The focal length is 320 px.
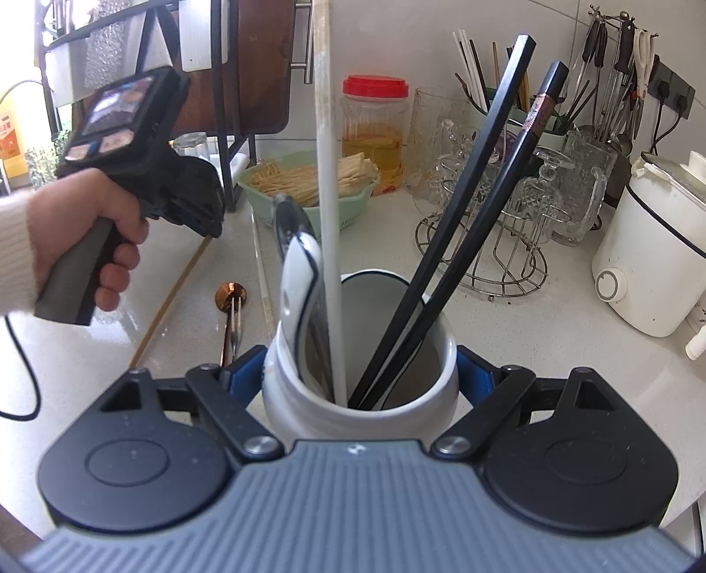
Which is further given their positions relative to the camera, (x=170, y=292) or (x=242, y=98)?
(x=242, y=98)

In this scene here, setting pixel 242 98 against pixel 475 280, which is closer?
pixel 475 280

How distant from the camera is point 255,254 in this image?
0.354 metres

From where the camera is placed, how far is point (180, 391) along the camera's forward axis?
3.04 inches

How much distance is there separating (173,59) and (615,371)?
0.628 m

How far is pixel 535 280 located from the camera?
0.350 m

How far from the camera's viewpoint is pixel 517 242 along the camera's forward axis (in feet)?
1.283

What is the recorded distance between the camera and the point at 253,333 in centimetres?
27.3

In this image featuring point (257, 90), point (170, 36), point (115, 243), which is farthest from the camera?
point (257, 90)

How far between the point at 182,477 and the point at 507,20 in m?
0.624

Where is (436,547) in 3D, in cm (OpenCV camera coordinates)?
(1.1, 3.8, 3.2)

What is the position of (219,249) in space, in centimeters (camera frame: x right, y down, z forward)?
(-16.0, -2.6, 35.8)

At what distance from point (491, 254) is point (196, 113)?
0.464 metres

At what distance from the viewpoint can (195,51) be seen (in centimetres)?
28.7

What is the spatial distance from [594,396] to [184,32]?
1.505 feet

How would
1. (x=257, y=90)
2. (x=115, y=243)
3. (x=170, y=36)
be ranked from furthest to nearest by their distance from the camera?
(x=257, y=90) → (x=170, y=36) → (x=115, y=243)

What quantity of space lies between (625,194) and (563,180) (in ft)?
0.287

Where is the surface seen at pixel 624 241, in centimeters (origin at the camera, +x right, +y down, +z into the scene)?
(31.6, -3.5, 29.0)

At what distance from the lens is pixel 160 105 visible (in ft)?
0.546

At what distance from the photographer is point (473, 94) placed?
392 millimetres

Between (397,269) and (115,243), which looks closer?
(115,243)

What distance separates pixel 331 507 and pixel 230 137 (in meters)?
0.490

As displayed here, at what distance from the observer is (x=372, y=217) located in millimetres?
428
